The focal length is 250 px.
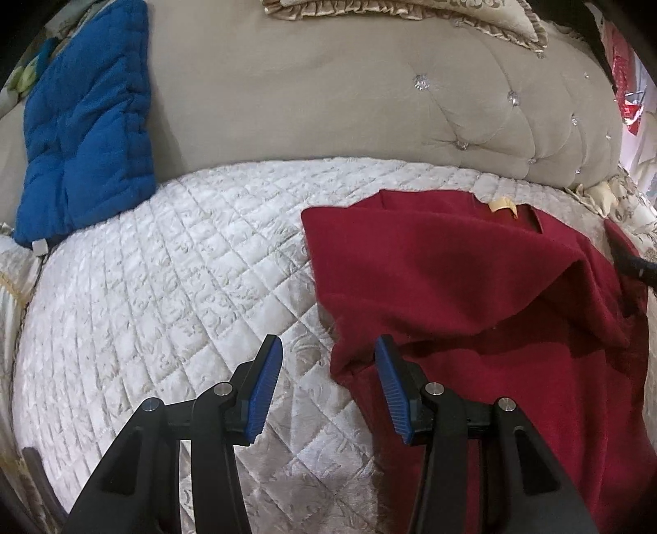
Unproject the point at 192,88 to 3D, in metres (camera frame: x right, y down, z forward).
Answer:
(-0.221, -0.303, 0.278)

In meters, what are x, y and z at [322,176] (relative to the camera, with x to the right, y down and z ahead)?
(-0.008, -0.129, 0.309)

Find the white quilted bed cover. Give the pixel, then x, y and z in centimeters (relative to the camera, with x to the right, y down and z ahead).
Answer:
(172, 263), at (-16.0, -1.2, 22.2)

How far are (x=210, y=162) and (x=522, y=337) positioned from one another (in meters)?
0.498

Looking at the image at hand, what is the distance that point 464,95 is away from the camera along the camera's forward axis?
25.5 centimetres

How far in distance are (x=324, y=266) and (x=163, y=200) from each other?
0.298m

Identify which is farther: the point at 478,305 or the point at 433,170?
the point at 433,170

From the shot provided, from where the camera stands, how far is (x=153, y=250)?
9.28 inches

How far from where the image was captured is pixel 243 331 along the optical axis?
0.577 ft

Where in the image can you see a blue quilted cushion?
[86, 123]

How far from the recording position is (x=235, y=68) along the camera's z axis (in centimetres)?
26.3

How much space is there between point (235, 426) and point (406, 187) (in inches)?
11.63

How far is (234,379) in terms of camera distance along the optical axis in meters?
0.083

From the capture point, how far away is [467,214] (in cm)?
22.6

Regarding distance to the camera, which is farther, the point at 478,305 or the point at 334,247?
the point at 334,247

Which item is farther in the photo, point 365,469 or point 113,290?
point 113,290

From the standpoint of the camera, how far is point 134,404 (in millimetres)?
131

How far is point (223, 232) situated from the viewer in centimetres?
24.6

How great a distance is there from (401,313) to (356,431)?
0.076 m
